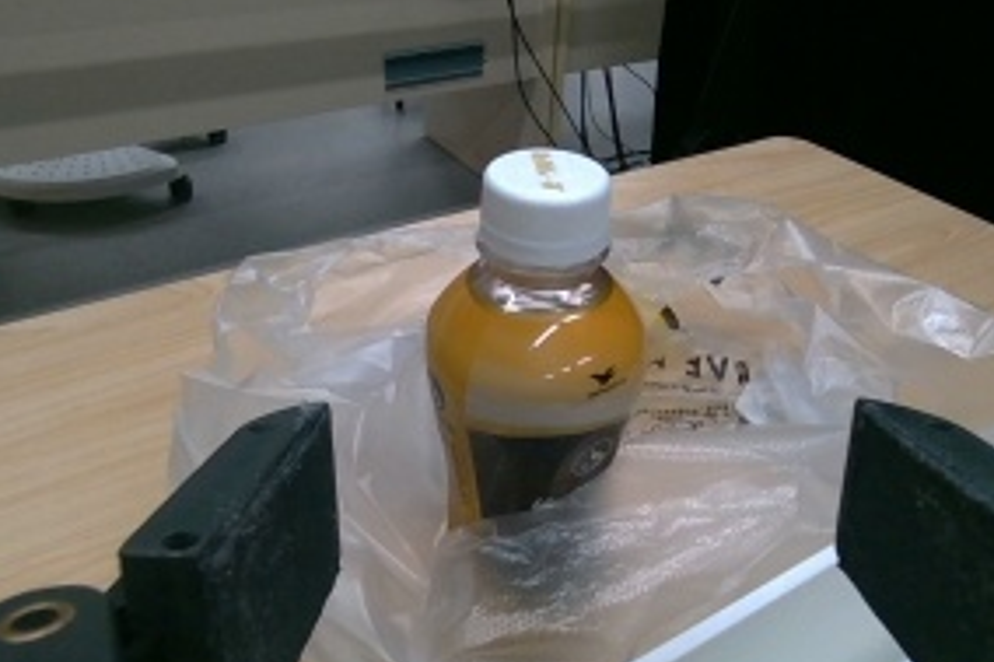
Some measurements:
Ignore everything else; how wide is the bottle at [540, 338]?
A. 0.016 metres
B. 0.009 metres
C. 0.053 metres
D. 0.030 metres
C.
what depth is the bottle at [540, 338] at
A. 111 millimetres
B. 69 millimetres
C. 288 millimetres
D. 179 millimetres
D.
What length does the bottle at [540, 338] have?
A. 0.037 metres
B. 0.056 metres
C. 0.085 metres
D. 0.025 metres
C.
